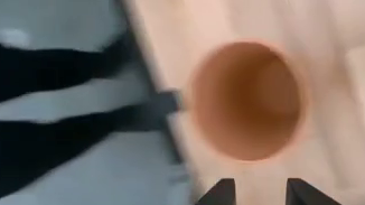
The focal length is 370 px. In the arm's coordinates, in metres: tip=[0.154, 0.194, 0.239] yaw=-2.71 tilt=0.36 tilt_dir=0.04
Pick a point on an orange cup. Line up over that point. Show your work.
Orange cup: at (246, 101)
Spot straight below the gripper: (331, 94)
Error right in the image ~ -0.073 m
Error up in the image ~ -0.006 m
Image right, in the arm's axes = (cos(yaw), sin(yaw)) = (cos(-2.71), sin(-2.71)) = (-0.908, -0.418)
Image up, in the arm's axes = (-sin(yaw), cos(yaw)) = (0.418, -0.908)
Move = error right * image right + error up * image up = -0.073 * (-0.908, -0.418) + (-0.006) * (0.418, -0.908) = (0.064, 0.036) m
New position = tip + move = (0.154, 0.194) + (0.064, 0.036) = (0.218, 0.230) m
Distance to move = sqrt(0.064**2 + 0.036**2) = 0.073 m
Lined up before moving (within 0.02 m)? 0.073 >= 0.02, so no
